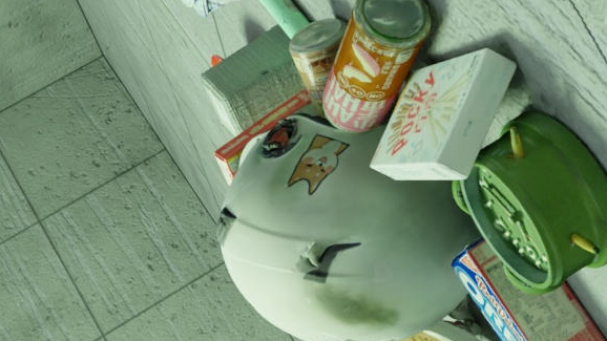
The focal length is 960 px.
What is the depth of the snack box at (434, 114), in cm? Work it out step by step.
Endpoints: (475, 50), (419, 180)
Actual size ~ 10.2 cm
Apparent size = sqrt((475 - 419)**2 + (180 - 50)**2) = 142 px
Depth = focal length * actual size / apparent size = 960 * 10.2 / 142 = 69.0 cm
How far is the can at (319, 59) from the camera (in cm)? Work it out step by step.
Endpoints: (343, 20), (318, 114)
Actual size ~ 9.2 cm
Apparent size = sqrt((343 - 318)**2 + (114 - 20)**2) = 97 px
Depth = focal length * actual size / apparent size = 960 * 9.2 / 97 = 91.1 cm
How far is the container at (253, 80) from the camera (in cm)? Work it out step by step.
Endpoints: (207, 93), (289, 40)
Actual size ~ 10.9 cm
Apparent size = sqrt((289 - 207)**2 + (93 - 40)**2) = 98 px
Depth = focal length * actual size / apparent size = 960 * 10.9 / 98 = 106.8 cm
